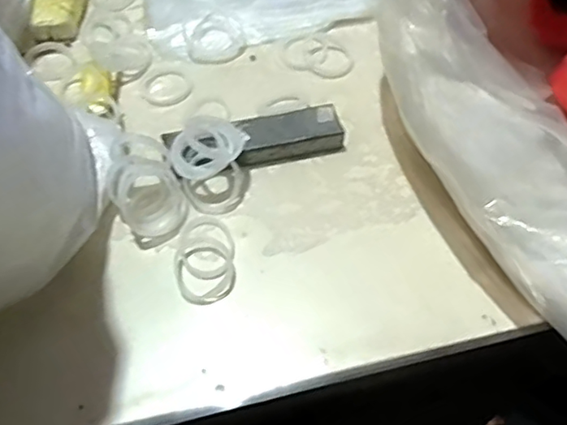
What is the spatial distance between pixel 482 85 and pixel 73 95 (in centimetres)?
45.8

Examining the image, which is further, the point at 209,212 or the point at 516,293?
the point at 209,212

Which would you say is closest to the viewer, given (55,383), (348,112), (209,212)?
(55,383)

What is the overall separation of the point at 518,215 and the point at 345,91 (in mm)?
256

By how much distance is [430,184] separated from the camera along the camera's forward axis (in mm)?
598

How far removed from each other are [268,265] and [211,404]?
0.139 meters

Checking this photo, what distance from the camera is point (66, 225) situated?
1.676 ft

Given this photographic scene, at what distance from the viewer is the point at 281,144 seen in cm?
60.5

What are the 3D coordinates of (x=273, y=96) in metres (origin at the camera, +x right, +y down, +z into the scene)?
(-0.012, -0.136, 0.673)

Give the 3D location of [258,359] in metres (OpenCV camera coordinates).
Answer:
(-0.022, 0.130, 0.507)

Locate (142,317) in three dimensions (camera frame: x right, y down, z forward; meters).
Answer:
(-0.130, 0.097, 0.523)

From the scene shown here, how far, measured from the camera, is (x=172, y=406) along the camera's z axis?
47.9 cm

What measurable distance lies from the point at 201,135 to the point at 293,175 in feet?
0.360

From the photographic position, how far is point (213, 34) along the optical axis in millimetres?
714

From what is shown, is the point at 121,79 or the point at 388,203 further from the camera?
the point at 121,79

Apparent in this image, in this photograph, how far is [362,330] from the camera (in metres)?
0.523

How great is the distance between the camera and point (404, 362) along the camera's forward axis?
0.510 m

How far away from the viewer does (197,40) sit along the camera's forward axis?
0.709 meters

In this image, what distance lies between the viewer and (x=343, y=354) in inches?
20.00

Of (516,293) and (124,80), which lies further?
(124,80)

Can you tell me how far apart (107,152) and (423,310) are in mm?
346

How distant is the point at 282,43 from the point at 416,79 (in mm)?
224

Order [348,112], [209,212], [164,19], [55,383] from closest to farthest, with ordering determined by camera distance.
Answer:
[55,383] < [209,212] < [348,112] < [164,19]
